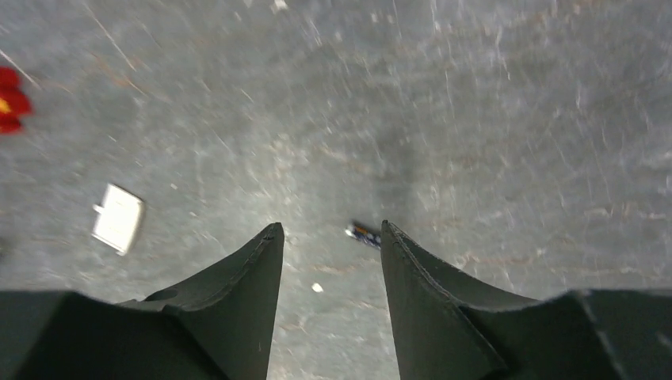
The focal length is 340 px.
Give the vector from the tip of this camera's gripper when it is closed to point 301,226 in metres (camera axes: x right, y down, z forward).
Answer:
(-0.023, 0.010, 0.105)

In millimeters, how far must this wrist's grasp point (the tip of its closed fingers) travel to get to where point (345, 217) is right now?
99

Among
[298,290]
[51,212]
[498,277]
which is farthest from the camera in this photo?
[51,212]

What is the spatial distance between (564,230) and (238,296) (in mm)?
226

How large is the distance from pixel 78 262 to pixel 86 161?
0.09 meters

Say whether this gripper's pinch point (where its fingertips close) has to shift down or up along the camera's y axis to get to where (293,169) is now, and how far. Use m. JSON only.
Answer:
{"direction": "up", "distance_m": 0.033}

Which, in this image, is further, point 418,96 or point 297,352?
point 297,352

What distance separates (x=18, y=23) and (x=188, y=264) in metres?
0.23

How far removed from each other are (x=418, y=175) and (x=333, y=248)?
0.08 metres

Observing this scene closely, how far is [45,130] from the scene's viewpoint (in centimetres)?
27.9

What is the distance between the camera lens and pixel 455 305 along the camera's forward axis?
0.201 ft

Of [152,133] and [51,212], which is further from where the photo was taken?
[51,212]

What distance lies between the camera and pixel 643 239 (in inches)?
8.54

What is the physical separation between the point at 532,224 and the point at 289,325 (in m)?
0.19

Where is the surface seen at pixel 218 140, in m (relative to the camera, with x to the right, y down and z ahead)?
(-0.086, -0.037, 0.255)

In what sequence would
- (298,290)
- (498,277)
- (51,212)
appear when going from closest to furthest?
(498,277)
(298,290)
(51,212)

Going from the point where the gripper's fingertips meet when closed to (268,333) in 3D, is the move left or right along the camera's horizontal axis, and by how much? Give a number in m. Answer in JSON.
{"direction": "left", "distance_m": 0.021}

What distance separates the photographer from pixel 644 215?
0.21 meters

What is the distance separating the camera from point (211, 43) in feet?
0.80

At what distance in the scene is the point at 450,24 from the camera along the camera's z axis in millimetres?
216

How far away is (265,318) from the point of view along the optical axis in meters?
0.11

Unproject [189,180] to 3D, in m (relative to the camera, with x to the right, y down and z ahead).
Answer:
(-0.112, -0.007, 0.264)

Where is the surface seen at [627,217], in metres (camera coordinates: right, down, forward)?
(0.187, 0.017, 0.217)

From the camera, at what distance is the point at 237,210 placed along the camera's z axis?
26.1cm

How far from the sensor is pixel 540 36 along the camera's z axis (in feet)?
0.69

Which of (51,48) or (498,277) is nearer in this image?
(498,277)
